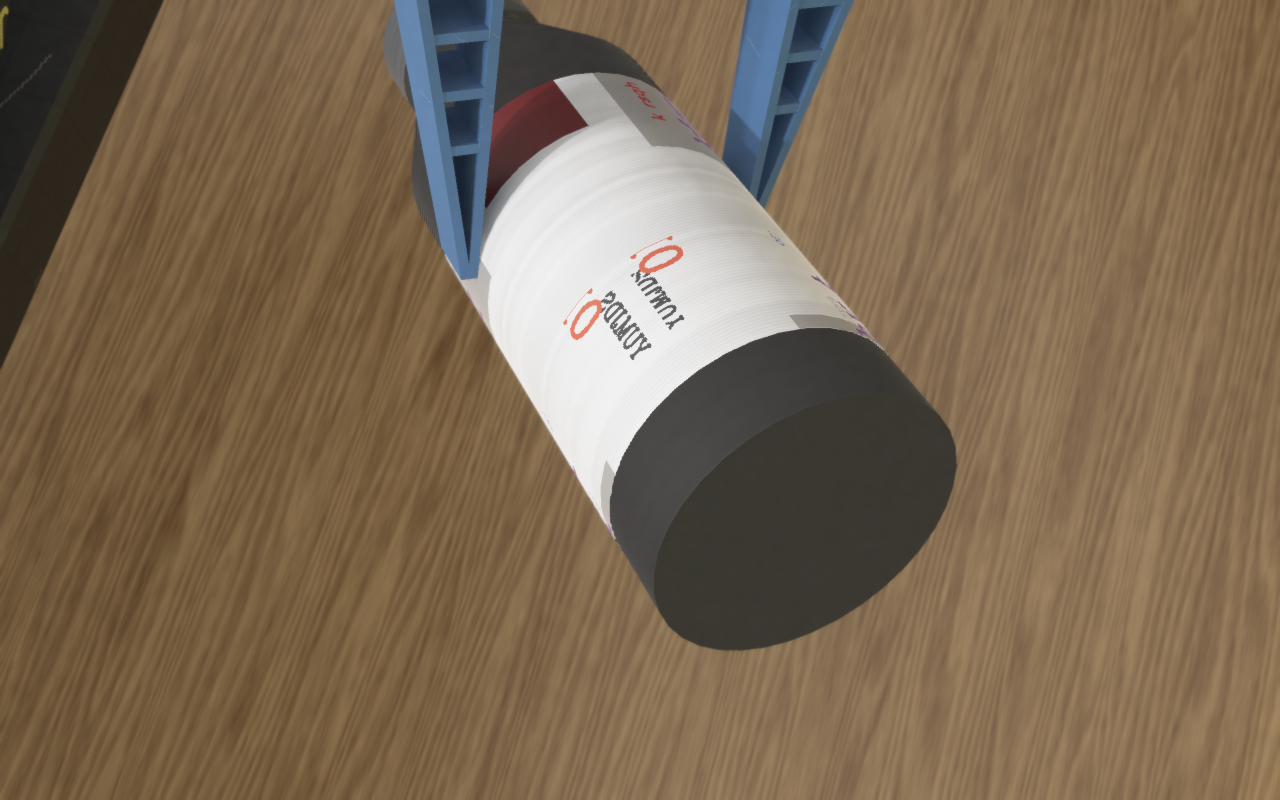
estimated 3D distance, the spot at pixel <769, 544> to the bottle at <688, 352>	1.2 inches
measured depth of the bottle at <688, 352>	9.2 inches
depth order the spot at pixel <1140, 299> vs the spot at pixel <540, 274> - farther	the spot at pixel <1140, 299>
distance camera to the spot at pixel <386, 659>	50.8 inches
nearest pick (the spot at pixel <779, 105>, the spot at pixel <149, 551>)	the spot at pixel <779, 105>
